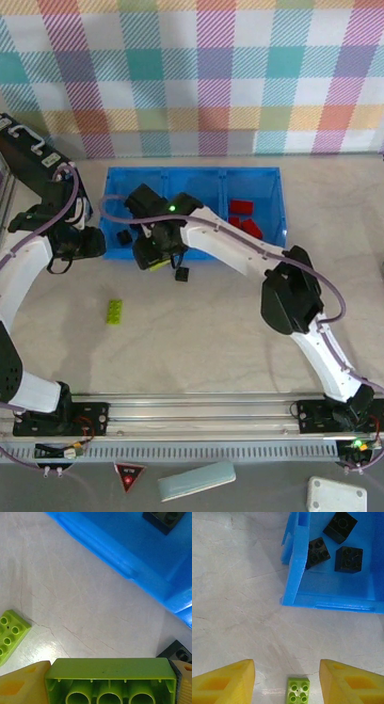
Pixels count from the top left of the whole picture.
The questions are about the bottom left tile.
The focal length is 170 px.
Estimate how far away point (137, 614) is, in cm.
18.1
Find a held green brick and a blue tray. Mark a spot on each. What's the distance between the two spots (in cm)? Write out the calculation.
Held green brick: at (110, 669), depth ≈ 8.2 cm
Blue tray: at (101, 546), depth ≈ 12.3 cm
Offset in the image plane ≈ 7.5 cm
Depth offset = 12.3 - 8.2 = 4.1 cm
Distance = sqrt(offset in the image plane^2 + depth offset^2) = sqrt(7.5^2 + 4.1^2) = 8.5 cm
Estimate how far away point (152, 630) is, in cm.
18.2
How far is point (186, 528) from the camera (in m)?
0.16
